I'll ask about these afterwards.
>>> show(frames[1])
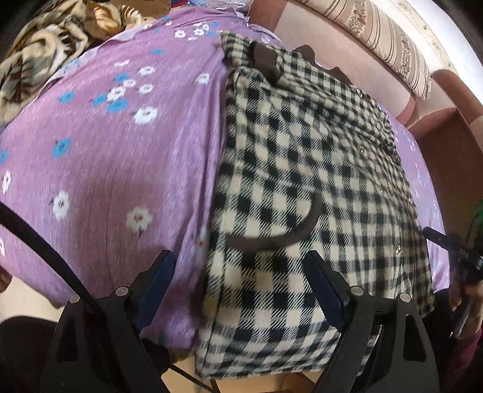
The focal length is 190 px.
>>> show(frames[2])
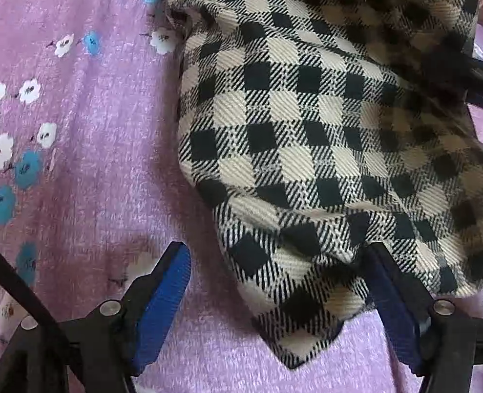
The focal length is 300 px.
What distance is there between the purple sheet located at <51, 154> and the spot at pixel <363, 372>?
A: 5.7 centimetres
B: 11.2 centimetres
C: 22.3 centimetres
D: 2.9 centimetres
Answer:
C
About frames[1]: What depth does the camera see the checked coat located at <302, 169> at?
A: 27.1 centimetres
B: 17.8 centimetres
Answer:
B
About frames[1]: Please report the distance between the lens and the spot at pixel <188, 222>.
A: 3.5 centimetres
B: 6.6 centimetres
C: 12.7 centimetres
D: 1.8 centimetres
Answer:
C
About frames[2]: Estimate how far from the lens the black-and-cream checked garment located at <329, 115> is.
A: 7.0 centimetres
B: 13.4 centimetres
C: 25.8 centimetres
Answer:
B
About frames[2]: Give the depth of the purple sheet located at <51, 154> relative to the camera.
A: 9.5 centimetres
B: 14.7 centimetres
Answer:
B
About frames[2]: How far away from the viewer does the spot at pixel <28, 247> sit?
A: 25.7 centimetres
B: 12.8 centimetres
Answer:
B
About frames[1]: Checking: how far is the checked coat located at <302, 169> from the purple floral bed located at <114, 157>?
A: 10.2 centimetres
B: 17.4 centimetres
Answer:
B
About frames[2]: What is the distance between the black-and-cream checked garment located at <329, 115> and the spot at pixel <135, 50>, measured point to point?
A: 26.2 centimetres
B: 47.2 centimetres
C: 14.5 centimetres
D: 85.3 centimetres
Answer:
C
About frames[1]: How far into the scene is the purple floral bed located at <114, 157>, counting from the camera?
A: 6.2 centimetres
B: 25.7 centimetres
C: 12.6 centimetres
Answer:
C
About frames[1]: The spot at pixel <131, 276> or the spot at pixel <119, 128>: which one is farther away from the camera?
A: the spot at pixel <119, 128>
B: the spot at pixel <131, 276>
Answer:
A
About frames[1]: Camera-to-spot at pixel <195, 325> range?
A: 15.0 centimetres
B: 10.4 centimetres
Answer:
B
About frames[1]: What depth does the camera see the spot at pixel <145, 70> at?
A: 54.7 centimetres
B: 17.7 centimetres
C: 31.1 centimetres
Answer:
B
